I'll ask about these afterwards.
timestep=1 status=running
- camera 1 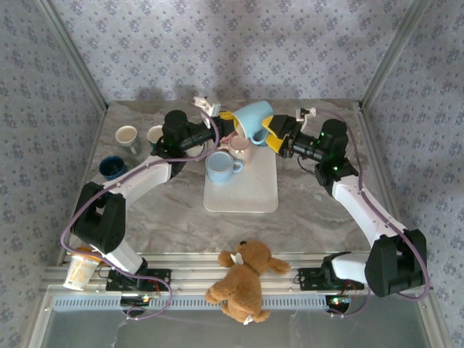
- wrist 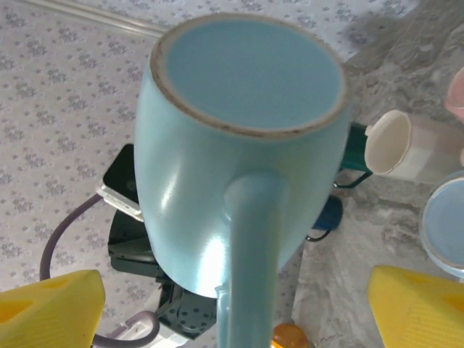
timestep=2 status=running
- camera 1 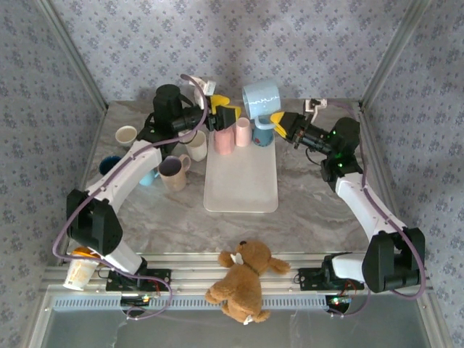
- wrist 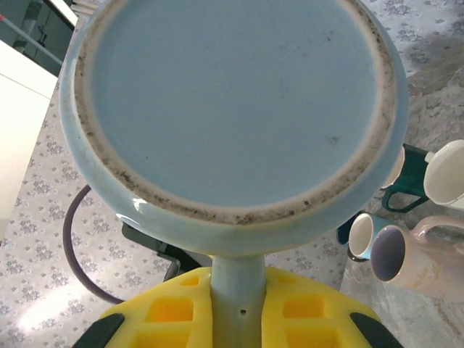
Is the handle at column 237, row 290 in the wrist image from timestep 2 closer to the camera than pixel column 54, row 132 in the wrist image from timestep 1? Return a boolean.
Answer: True
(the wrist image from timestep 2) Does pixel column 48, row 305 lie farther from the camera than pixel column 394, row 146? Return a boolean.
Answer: True
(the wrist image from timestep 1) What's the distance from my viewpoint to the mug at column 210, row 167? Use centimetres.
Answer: Roughly 7.1 centimeters
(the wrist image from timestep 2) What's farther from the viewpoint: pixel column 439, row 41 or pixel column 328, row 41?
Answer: Pixel column 439, row 41
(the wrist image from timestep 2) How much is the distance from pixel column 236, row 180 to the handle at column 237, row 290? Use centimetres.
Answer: Roughly 2.8 centimeters
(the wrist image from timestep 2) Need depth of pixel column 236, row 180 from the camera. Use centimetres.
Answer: Roughly 7.3 centimeters
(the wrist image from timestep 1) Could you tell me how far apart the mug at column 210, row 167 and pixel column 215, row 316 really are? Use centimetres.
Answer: Roughly 28.7 centimeters
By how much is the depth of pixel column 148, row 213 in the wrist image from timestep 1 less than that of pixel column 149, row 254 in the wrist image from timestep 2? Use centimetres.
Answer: 69.0 centimeters
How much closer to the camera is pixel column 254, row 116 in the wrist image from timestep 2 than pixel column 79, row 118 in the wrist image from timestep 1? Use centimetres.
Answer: 66.9 centimeters
